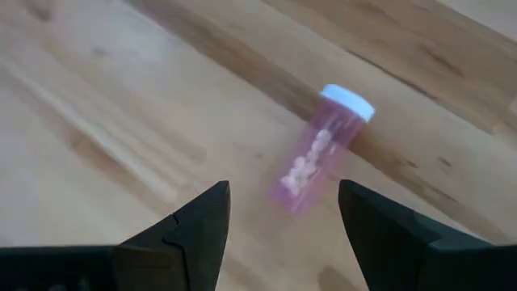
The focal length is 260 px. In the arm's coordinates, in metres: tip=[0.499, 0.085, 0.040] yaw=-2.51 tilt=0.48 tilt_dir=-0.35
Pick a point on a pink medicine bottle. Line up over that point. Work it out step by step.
Pink medicine bottle: pixel (317, 151)
Where the gripper would land: (301, 181)
Offset right in the picture ≈ 0.009 m
Offset up in the picture ≈ 0.017 m
Picture right, in the arm's axes = (cos(yaw), sin(yaw)) = (cos(-2.51), sin(-2.51)) = (-0.807, -0.590)
Picture up, in the arm's axes = (-sin(yaw), cos(yaw)) = (0.590, -0.807)
Move = offset right × picture right + offset up × picture up = 0.009 × (-0.807, -0.590) + 0.017 × (0.590, -0.807) = (0.003, -0.019) m
New position = tip + move = (0.499, 0.085) + (0.003, -0.019) = (0.502, 0.066) m
Distance to move = √(0.003² + (-0.019)²) = 0.019 m
Already lined up (within 0.02 m)? 0.019 < 0.02, so yes
